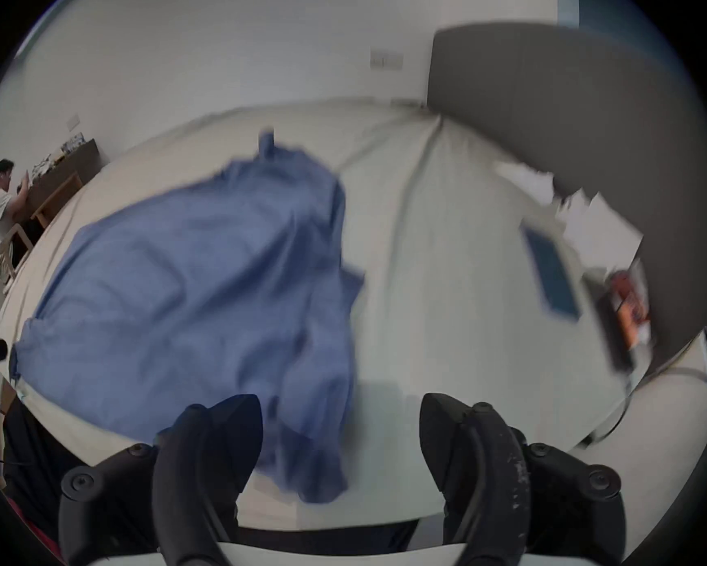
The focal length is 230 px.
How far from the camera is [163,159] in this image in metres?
0.57

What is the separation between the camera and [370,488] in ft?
0.40

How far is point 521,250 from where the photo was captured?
0.32 m

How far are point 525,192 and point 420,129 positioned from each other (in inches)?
21.26

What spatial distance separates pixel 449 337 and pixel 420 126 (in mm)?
1019

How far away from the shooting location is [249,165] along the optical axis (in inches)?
14.43

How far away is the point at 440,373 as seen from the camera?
187mm

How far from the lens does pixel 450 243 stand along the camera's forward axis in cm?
30.6

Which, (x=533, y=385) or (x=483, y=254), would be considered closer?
(x=533, y=385)

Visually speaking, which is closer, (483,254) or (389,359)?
(389,359)

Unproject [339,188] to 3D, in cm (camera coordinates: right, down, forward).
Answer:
(-2.3, -15.6, 36.3)

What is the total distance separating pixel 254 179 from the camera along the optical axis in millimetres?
345

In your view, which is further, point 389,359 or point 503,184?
point 503,184

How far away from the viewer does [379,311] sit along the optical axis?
22.3 centimetres

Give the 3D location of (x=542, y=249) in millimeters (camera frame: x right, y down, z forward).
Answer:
(354, -68, 338)

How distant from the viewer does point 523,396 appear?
0.17m

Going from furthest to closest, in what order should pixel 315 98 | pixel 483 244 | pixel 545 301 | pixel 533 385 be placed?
pixel 315 98 → pixel 483 244 → pixel 545 301 → pixel 533 385

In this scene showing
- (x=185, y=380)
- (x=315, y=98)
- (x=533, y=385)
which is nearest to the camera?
(x=185, y=380)

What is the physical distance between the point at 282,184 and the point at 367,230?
0.16m

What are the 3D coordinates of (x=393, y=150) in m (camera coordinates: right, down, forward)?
(0.110, -0.358, 0.560)

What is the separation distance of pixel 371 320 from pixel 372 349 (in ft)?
0.10

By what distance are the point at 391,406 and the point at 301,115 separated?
118.1cm

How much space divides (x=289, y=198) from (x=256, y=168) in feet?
0.43
